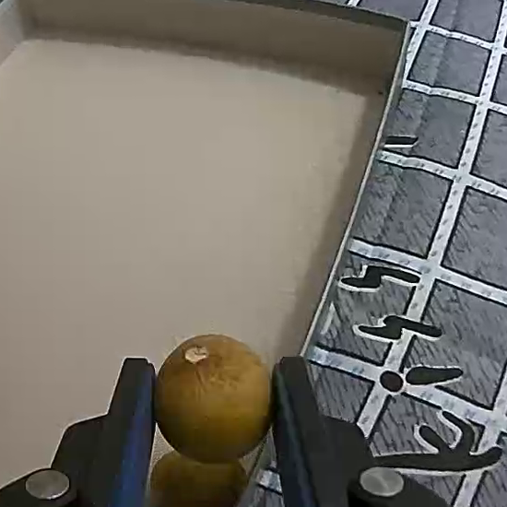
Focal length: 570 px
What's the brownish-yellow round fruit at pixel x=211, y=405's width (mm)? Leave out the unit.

23

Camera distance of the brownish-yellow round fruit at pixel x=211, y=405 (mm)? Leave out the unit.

105

